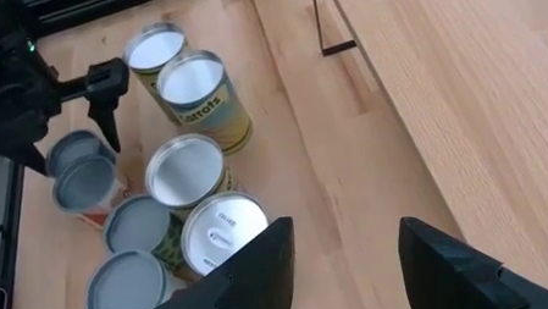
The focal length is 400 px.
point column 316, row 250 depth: 37.2 cm.
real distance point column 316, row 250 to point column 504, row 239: 19.6 cm.
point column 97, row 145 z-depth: 44.1 cm.
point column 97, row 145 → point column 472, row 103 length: 37.2 cm.
